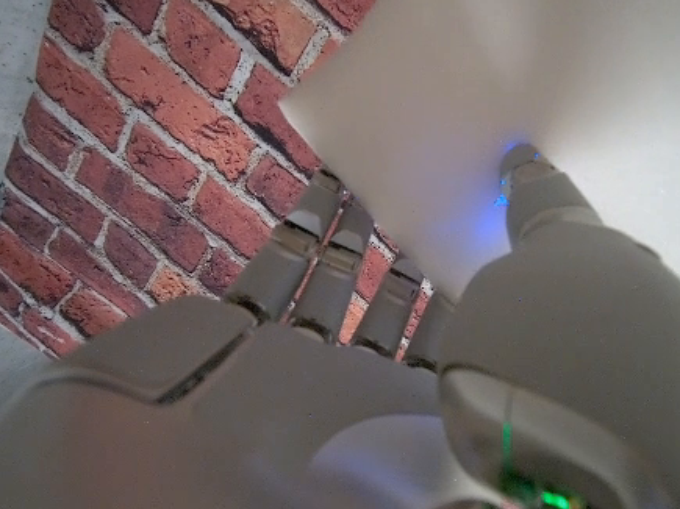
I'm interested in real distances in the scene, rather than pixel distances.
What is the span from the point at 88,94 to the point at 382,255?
0.39 meters

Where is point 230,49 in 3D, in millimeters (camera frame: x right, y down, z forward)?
(-111, -200, 397)

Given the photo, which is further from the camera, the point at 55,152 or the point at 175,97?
the point at 55,152

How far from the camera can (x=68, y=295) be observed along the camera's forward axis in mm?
585

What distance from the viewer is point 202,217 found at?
1.557 ft

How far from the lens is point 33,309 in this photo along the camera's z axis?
605 mm

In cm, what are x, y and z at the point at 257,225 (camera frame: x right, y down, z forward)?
(-9.8, -3.2, 45.1)

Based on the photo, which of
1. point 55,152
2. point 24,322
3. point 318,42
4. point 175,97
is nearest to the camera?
point 318,42

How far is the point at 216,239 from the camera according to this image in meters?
0.48

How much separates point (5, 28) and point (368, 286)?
21.11 inches

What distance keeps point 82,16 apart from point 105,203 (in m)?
0.20

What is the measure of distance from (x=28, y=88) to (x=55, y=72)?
69mm

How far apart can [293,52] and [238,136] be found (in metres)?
0.11

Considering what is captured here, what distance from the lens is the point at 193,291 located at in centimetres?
51.3

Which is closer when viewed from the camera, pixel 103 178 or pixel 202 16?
pixel 202 16

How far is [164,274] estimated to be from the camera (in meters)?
0.52

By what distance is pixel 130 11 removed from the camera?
16.58 inches

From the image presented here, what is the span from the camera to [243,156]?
1.417 feet

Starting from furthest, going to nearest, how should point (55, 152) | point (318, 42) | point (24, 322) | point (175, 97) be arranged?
1. point (24, 322)
2. point (55, 152)
3. point (175, 97)
4. point (318, 42)

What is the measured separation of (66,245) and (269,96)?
374mm

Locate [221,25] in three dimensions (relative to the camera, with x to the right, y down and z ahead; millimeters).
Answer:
(-119, -220, 394)

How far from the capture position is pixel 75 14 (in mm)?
445

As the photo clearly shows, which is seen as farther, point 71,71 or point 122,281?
point 122,281
